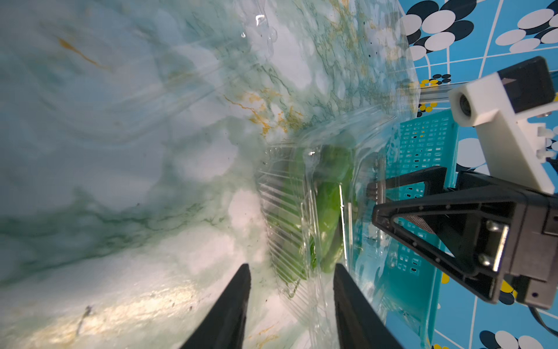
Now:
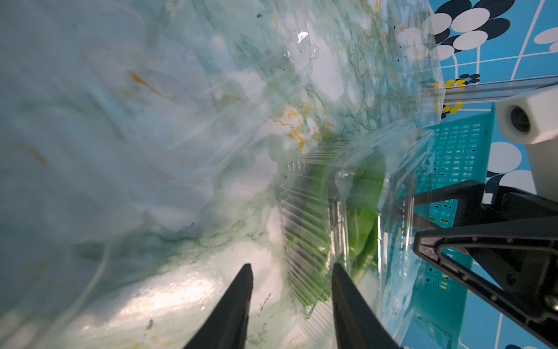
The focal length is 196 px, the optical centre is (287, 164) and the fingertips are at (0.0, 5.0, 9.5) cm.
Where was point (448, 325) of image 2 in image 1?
[416, 309]
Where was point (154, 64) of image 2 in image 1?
[88, 32]
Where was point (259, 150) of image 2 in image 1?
[217, 132]
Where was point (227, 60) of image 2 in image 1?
[175, 35]
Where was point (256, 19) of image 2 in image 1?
out of view
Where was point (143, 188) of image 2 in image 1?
[74, 162]
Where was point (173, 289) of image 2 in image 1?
[116, 273]
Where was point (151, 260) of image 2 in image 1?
[87, 241]
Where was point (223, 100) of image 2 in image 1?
[170, 75]
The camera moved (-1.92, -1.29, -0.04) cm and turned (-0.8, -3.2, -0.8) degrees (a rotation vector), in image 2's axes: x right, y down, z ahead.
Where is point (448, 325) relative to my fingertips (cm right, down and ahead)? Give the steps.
Match in image 1: (416, 309)
Lens distortion: small
With the camera's turn undone = (416, 309) rotated by (0.8, 3.2, 0.8) degrees = (429, 312)
Parallax in x = 429 − 448 = -19 px
Pixels from centre = 429 − 287 = 142 px
Depth = (focal length × move right − pixels from centre × move ahead) ÷ parallax = (196 × (-1.92) − 142 × (-0.04)) ÷ (-19) = (-376.32 − (-5.68)) ÷ (-19) = -370.64 ÷ (-19) = 19.5 cm
Right of the camera ≈ 16.0 cm
Down from the camera ≈ 15.2 cm
Offset = (right, down, depth) − fingertips = (16.0, 15.2, 19.5) − (0.0, 5.0, 9.5) = (16.0, 10.2, 10.0) cm
Between the fingers? no
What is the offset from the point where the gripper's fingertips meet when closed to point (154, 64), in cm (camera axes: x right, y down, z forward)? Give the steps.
Match in image 1: (88, 32)
Lens distortion: small
With the camera's turn undone = (88, 32) rotated by (0.8, 3.2, 0.8) degrees = (109, 32)
Parallax in x = 109 − 154 = -45 px
Pixels from centre = 109 − 287 = -178 px
Depth = (focal length × move right − pixels from centre × move ahead) ÷ parallax = (196 × (-1.92) − (-178) × (-0.04)) ÷ (-45) = (-376.32 − 7.12) ÷ (-45) = -383.44 ÷ (-45) = 8.5 cm
Right of the camera ≈ -5.8 cm
Down from the camera ≈ -4.1 cm
Offset = (right, down, depth) − fingertips = (-5.8, -4.1, 8.5) − (0.0, 5.0, 9.5) = (-5.8, -9.1, -1.0) cm
Between the fingers? no
